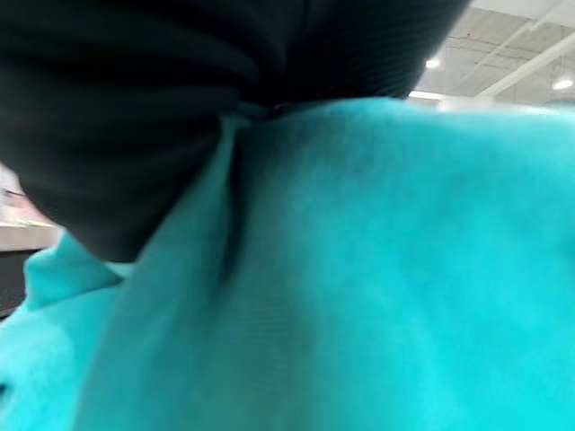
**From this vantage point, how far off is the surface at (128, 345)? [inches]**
approximately 2.5 inches

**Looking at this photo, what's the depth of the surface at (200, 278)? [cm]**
approximately 6.6 centimeters

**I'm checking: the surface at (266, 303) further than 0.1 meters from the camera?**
no

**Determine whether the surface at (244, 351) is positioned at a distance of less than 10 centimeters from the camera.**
yes

